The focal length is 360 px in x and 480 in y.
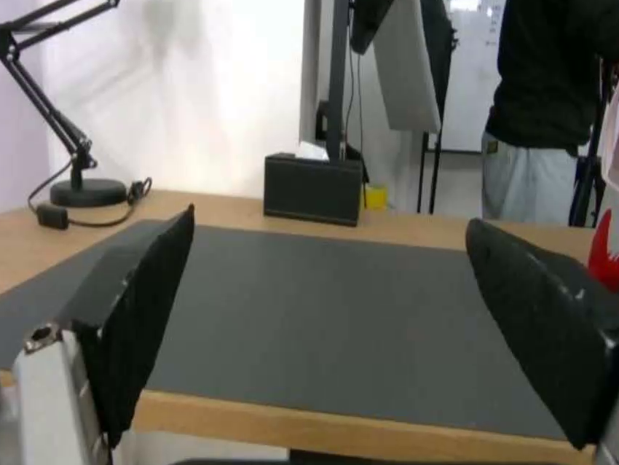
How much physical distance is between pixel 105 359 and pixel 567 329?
106 mm

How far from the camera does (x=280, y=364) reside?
0.311 m

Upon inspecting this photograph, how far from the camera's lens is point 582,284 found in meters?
0.088

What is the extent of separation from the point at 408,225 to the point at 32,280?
647mm

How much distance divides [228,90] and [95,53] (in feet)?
1.161

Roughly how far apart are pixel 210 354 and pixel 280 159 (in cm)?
45.8

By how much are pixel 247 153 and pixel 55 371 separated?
85.6 cm

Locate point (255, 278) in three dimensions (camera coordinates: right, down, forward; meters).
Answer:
(-0.069, 0.045, 0.457)

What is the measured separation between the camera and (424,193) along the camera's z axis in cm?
296.0

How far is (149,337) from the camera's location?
97 mm

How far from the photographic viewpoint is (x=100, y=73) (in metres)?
0.896

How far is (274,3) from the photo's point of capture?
840 mm

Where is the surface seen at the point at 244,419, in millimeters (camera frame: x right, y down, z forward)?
(-50, 107, 270)

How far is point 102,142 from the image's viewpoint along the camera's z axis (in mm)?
922

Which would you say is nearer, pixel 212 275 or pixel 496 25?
pixel 212 275

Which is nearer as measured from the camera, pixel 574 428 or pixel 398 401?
pixel 574 428

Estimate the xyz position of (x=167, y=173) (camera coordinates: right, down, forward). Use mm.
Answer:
(-374, -115, 922)

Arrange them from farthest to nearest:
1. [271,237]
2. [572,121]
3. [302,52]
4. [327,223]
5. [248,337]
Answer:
[572,121]
[302,52]
[327,223]
[271,237]
[248,337]

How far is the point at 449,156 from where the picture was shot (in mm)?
2850

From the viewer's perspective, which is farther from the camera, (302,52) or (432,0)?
(432,0)

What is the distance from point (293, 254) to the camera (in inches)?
21.55

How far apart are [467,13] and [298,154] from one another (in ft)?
7.611

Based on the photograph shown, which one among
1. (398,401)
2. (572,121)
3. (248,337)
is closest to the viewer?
(398,401)
